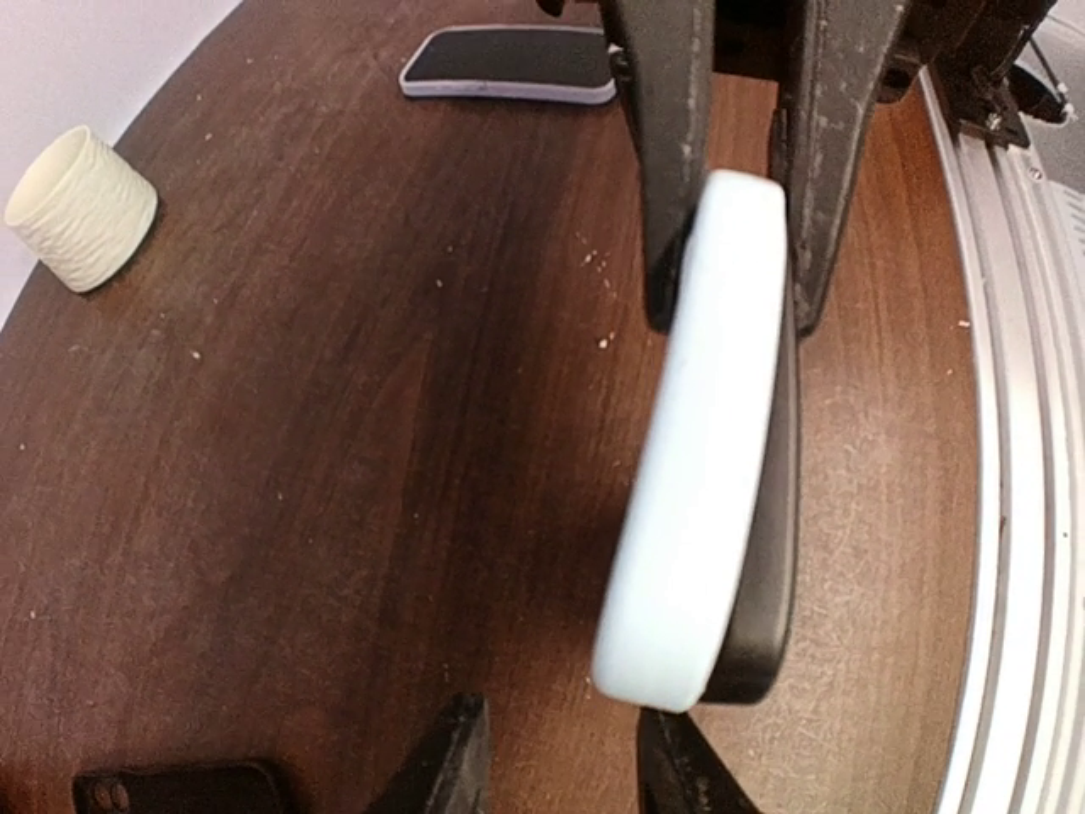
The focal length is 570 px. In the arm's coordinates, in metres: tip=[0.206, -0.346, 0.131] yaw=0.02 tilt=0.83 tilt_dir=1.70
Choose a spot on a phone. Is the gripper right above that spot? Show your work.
Phone: at (545, 63)
Spot straight below the gripper: (600, 684)
Gap right in the picture ≈ -0.024 m
Gap up in the picture ≈ 0.353 m
Picture right, in the arm's axes = (cos(yaw), sin(yaw)) = (cos(0.02), sin(0.02)) = (1.000, 0.020)
Picture up, in the arm's axes = (-sin(yaw), cos(yaw)) = (-0.020, 1.000)
Move = gap right * picture right + gap up * picture up = -0.024 * (1.000, 0.020) + 0.353 * (-0.020, 1.000) = (-0.031, 0.353) m
Goal = tip + move = (0.206, -0.346) + (-0.031, 0.353) = (0.175, 0.007) m
Length of the move = sqrt((-0.031)^2 + 0.353^2) = 0.354 m
Lined up (within 0.02 m)? 0.354 >= 0.02, so no
